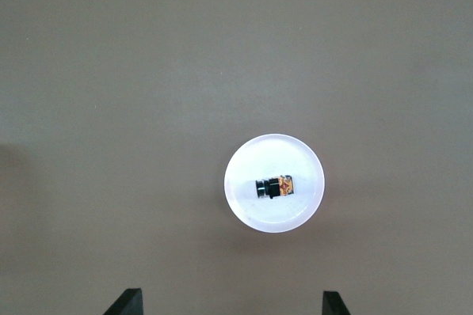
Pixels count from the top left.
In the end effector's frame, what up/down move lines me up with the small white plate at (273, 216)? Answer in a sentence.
Shift 4.6 centimetres down.
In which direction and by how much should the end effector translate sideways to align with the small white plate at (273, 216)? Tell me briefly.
Looks like 5.0 centimetres right.
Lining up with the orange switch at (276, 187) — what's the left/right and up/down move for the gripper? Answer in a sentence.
That's 5.3 centimetres right and 1.3 centimetres up.
